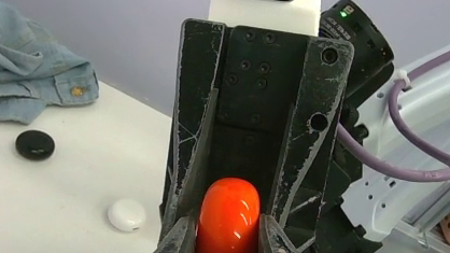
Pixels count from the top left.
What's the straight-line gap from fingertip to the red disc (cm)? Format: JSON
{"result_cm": 1.6}
